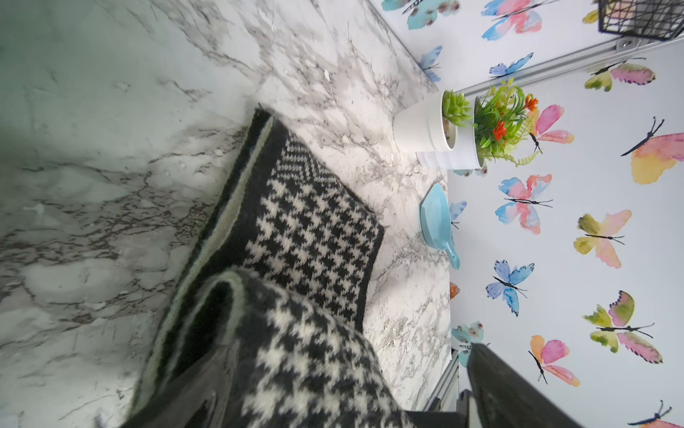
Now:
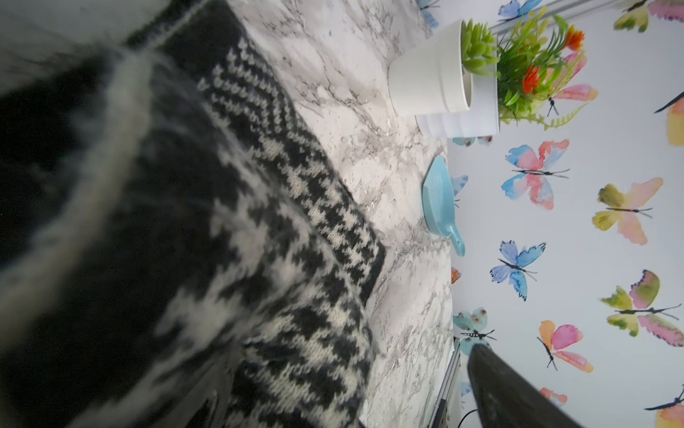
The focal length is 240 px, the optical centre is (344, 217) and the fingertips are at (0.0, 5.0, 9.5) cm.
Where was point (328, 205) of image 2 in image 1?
[341, 211]
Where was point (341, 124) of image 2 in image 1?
[356, 158]
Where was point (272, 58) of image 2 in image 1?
[317, 122]
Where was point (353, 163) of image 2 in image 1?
[364, 184]
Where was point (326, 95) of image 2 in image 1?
[348, 140]
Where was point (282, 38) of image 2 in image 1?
[324, 110]
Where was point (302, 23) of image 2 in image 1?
[335, 99]
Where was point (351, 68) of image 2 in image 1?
[365, 121]
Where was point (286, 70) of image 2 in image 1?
[325, 128]
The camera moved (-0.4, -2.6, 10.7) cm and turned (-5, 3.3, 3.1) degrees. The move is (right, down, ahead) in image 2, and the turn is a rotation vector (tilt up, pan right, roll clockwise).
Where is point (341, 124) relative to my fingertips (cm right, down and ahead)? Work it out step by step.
Same point in image 1: (356, 158)
Lens distortion: small
Without the rotation = (356, 158) rotated by (5, -3.3, -3.1) degrees = (338, 135)
Disparity in y = 135 - 124 = 11 px
Pixels from centre = 135 - 217 = -82 px
Depth = (focal length * move down - pixels from centre * move ahead) / disparity = (240 * (-2.6) - (-82) * 10.7) / 11 = (-624 - (-877.4)) / 11 = 253.4 / 11 = 23.0 cm
Right of the camera ≈ -0.3 cm
Down from the camera ≈ -8.4 cm
From the fingertips = (right, down, depth) - fingertips = (-0.3, -8.4, 23.0) - (0.0, 5.0, 9.5) = (-0.3, -13.4, 13.5) cm
Between the fingers? no
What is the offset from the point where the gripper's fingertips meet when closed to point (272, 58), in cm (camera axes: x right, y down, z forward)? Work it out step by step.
Same point in image 1: (317, 122)
Lens distortion: small
Without the rotation = (317, 122) rotated by (5, -3.3, -3.1) degrees = (296, 98)
Disparity in y = 98 - 58 = 40 px
Pixels from centre = 98 - 217 = -119 px
Depth = (focal length * move down - pixels from centre * move ahead) / disparity = (240 * (-2.6) - (-119) * 10.7) / 40 = (-624 - (-1273.3)) / 40 = 649.3 / 40 = 16.2 cm
Right of the camera ≈ -4.9 cm
Down from the camera ≈ -10.1 cm
From the fingertips = (right, down, depth) - fingertips = (-4.9, -10.1, 16.2) - (0.0, 5.0, 9.5) = (-4.9, -15.1, 6.7) cm
Between the fingers? no
